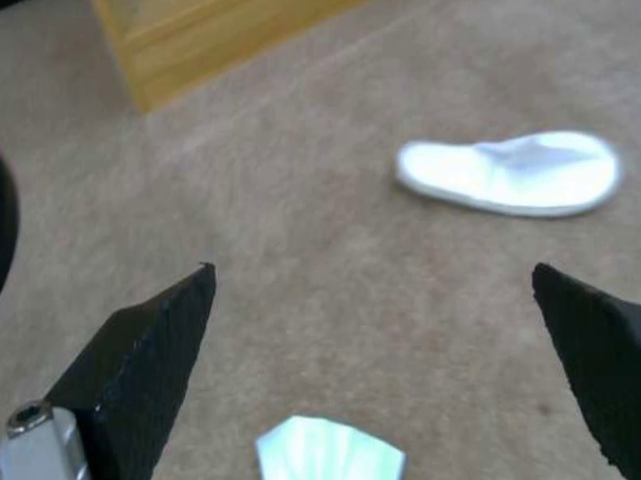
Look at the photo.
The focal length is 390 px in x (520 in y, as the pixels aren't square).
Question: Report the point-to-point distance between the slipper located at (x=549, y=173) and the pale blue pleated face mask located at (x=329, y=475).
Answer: 36.3 cm

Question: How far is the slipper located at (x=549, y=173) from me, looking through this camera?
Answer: 46.2 cm

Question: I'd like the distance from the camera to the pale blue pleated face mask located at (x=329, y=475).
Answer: 33.0 cm

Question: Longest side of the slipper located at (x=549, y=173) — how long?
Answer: 25.8 cm

